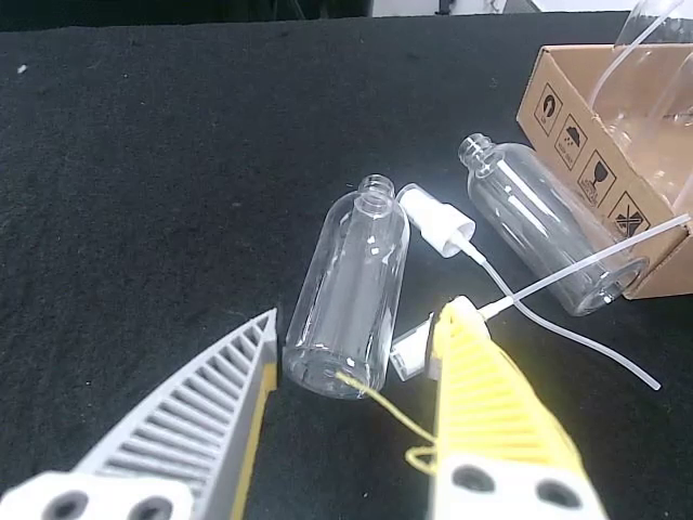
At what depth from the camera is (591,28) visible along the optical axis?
1.551 ft

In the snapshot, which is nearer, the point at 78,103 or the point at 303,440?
the point at 303,440

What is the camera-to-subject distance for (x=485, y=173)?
0.279 metres

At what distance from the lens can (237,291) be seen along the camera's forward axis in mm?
259

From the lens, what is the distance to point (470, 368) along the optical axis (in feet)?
0.361

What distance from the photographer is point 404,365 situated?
8.60 inches

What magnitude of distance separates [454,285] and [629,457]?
10.7cm

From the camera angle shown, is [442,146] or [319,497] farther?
[442,146]

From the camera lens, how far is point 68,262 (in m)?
0.270

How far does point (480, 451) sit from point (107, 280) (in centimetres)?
22.8

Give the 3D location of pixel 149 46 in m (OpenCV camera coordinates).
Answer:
(-0.160, -0.182, 0.436)

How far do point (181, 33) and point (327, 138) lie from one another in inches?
8.11

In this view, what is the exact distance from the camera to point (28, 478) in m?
0.195

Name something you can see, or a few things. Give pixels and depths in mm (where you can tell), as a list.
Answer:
- cardboard box (596, 163): 277 mm
- clear topless bottle (352, 286)

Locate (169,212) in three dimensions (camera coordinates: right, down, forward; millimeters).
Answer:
(-98, -24, 298)

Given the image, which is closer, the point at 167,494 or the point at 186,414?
the point at 167,494

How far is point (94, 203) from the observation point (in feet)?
0.988

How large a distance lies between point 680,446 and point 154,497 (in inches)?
8.94
